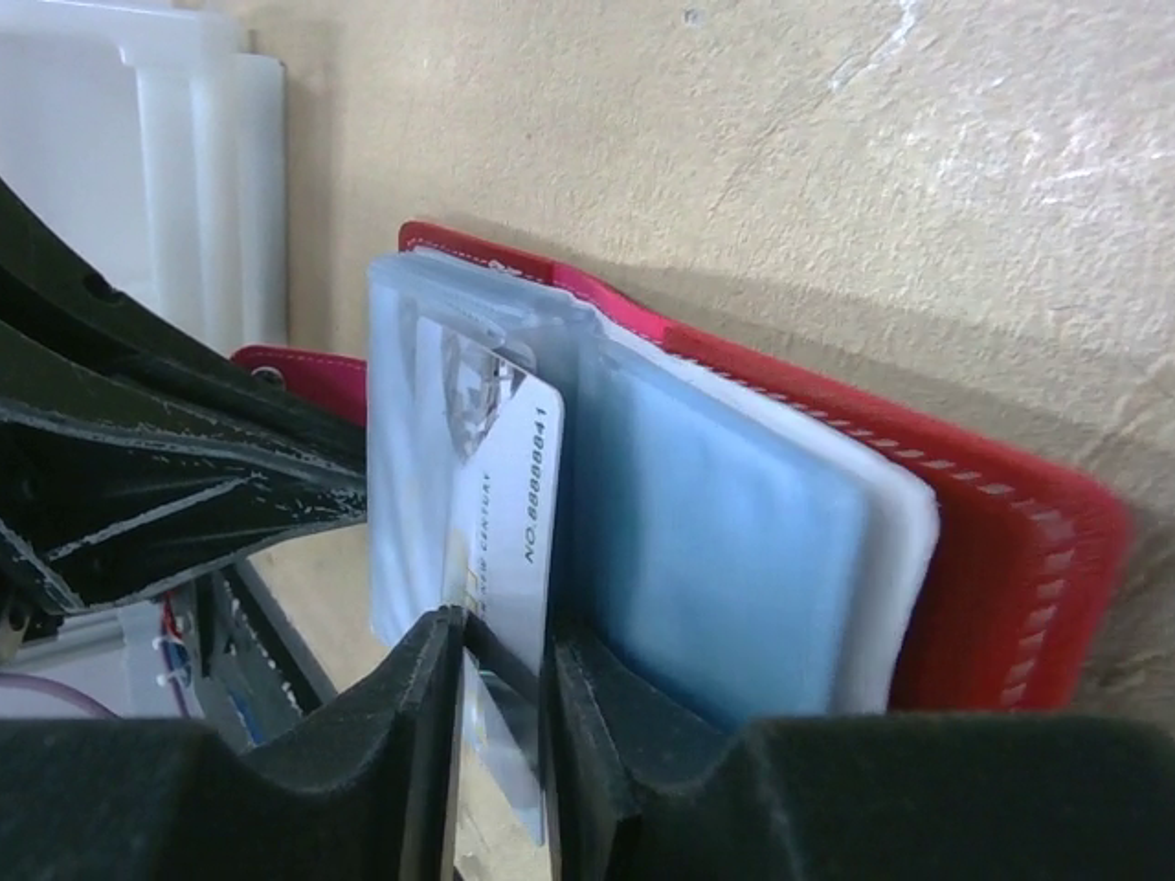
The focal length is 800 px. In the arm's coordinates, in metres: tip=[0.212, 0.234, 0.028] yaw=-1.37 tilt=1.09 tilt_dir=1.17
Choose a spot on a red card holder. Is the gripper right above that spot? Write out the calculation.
Red card holder: at (1034, 524)
Going straight down, the gripper lands at: (594, 618)
Offset right in the image ≈ 0.081 m
Offset up in the image ≈ 0.043 m
Image right, in the arm's axes = (cos(yaw), sin(yaw)) = (cos(-1.37), sin(-1.37)) = (0.199, -0.980)
Image up, in the arm's axes = (-sin(yaw), cos(yaw)) = (0.980, 0.199)
Move = offset right * image right + offset up * image up = 0.081 * (0.199, -0.980) + 0.043 * (0.980, 0.199) = (0.058, -0.071) m
Goal = tip + move = (0.212, 0.234) + (0.058, -0.071) = (0.270, 0.163) m
Length of the move = sqrt(0.058^2 + (-0.071)^2) = 0.092 m
Lined up (within 0.02 m)? 0.092 >= 0.02, so no
